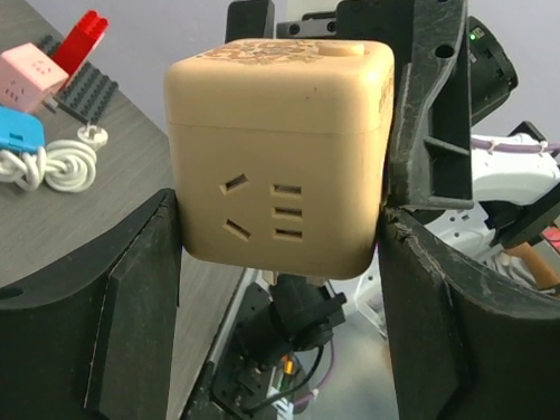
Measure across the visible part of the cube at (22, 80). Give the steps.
Real size: about 7.7 cm
Edges: (2, 104), (45, 54)
Apparent size = sqrt((45 - 2)^2 + (104 - 54)^2) = 66 px
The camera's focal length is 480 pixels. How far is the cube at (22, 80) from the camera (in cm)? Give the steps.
Depth = focal length * real size / apparent size = 480 * 7.7 / 66 = 56.0 cm
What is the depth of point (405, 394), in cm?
10.6
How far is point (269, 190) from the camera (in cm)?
12.3
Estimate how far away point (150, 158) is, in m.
0.719
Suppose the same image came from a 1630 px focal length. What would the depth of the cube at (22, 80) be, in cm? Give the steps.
Depth = focal length * real size / apparent size = 1630 * 7.7 / 66 = 190.2 cm
